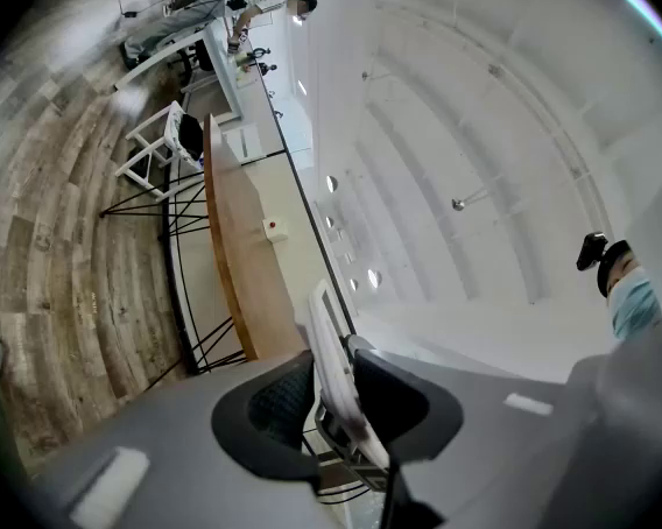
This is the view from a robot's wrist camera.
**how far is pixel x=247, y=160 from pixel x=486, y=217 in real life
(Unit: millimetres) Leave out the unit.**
3034

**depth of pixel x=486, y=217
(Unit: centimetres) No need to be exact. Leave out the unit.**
203

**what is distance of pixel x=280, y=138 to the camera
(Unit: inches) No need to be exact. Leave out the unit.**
44

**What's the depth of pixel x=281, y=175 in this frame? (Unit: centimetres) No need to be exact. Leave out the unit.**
107

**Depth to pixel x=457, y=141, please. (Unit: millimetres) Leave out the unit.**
2027

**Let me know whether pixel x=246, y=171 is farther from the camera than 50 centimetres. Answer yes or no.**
yes

